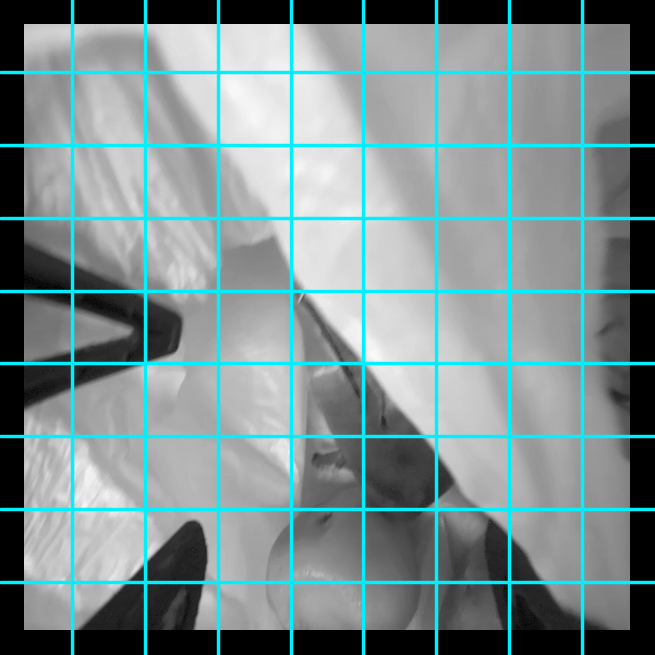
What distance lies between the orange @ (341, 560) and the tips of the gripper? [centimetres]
Roughly 6.5 centimeters.
